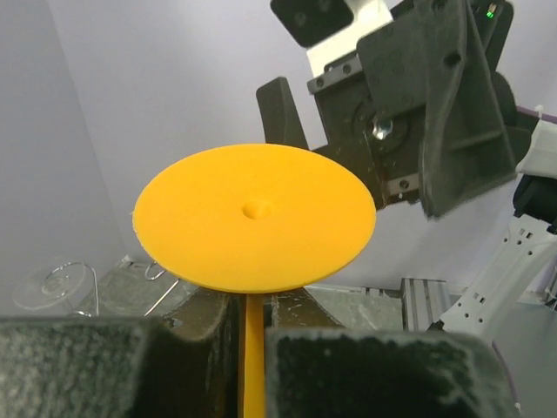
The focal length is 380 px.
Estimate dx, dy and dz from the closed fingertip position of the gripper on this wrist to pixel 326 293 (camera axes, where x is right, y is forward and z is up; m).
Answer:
(0.113, 0.681, -0.169)

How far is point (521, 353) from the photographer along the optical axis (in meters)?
0.663

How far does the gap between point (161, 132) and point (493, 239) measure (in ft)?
2.351

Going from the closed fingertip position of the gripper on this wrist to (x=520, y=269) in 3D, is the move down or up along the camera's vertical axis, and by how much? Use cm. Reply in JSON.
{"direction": "down", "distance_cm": 6.0}

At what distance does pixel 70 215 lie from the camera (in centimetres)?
80.1

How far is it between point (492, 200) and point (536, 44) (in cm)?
27.3

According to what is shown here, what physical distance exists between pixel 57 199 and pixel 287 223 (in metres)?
0.797

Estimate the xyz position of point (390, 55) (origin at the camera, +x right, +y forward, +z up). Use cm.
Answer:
(6.3, 21.0, 8.6)

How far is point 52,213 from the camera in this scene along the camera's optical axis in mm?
754

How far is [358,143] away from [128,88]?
66.8cm

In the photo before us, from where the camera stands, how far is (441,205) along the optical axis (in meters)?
0.136

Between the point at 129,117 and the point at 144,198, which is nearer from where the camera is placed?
the point at 144,198

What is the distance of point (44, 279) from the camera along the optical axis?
385 mm

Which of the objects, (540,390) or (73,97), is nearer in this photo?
(540,390)

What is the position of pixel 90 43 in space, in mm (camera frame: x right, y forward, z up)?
(-366, 727, 324)

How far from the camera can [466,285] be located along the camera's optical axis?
2.691ft

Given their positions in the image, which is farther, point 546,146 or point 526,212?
point 526,212

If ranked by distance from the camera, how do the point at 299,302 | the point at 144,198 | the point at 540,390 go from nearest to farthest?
1. the point at 299,302
2. the point at 144,198
3. the point at 540,390

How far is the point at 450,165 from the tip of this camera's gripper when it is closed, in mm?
84

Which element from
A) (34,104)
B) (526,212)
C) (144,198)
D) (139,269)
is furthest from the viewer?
(139,269)

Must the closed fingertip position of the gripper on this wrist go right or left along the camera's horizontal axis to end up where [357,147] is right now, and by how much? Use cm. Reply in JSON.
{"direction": "right", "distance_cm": 5.5}

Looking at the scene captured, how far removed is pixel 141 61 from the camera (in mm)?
724

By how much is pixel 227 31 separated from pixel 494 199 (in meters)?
0.582

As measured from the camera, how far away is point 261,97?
249 mm

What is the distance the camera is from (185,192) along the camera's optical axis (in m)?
0.120

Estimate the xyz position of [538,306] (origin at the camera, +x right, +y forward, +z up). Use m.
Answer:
(0.527, 0.756, -0.197)

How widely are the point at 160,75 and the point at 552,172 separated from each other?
2.155 feet
